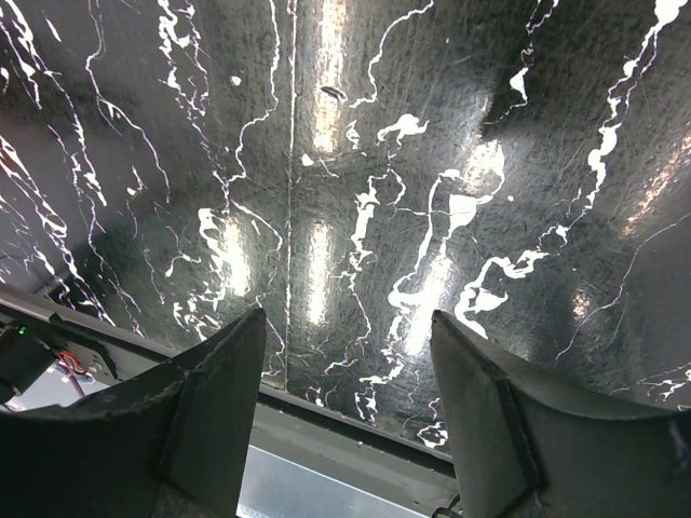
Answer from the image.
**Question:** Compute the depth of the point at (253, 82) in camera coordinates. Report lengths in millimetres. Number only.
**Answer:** 193

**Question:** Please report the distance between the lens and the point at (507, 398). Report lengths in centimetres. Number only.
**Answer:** 7.8

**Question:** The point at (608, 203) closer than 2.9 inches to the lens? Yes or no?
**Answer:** No

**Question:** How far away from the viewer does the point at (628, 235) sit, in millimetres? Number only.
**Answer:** 182

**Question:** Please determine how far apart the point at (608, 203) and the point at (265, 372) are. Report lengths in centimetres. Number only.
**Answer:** 30.7

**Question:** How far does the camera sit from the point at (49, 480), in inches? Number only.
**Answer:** 1.9

